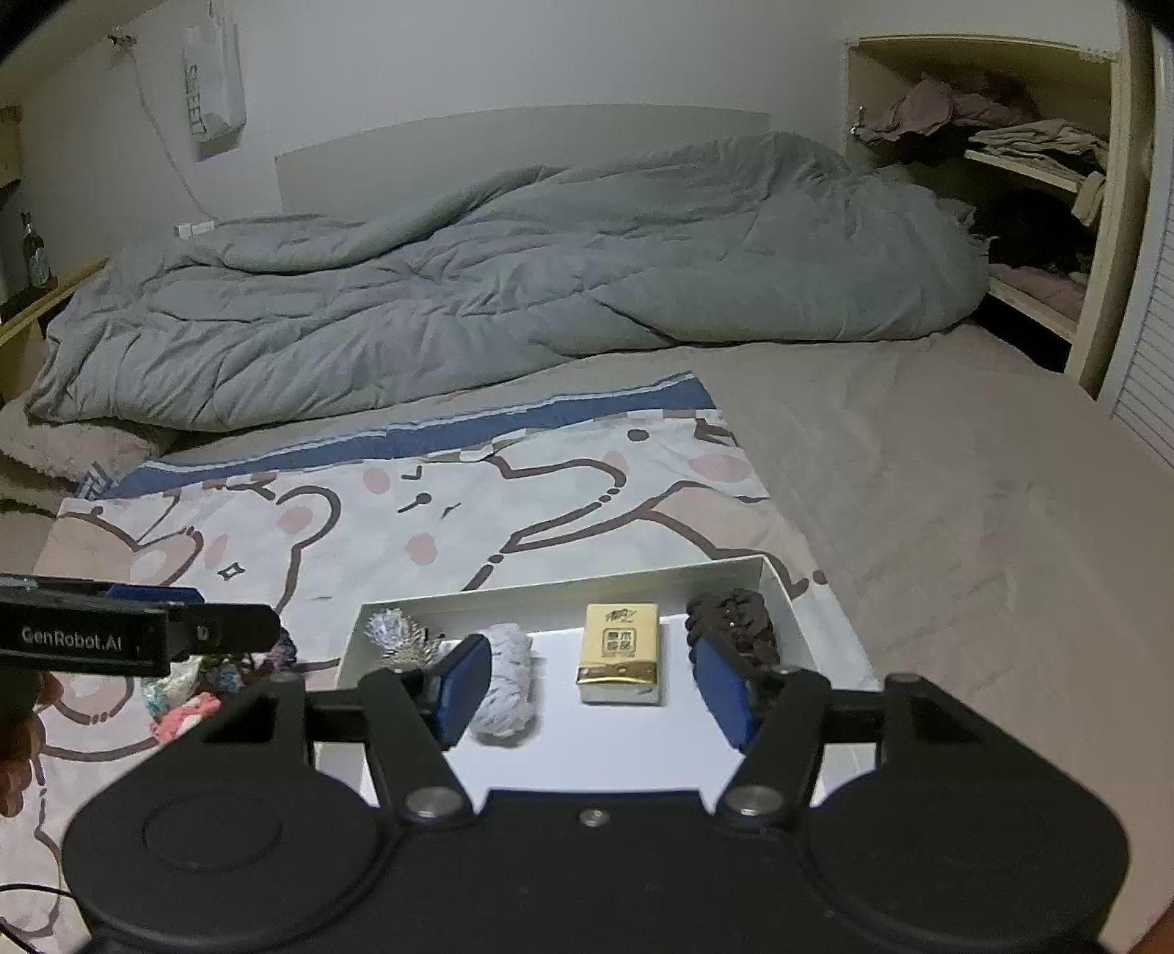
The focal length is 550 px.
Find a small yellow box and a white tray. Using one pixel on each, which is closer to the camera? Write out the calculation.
Small yellow box: pixel (621, 634), depth ≈ 38.1 cm
White tray: pixel (577, 746), depth ≈ 34.2 cm
Depths: 34.2 < 38.1
Closer: white tray
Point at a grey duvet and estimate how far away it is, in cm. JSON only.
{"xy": [250, 323], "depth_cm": 74.5}
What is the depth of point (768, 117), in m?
1.037
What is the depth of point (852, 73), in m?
0.941
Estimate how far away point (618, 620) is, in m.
0.391
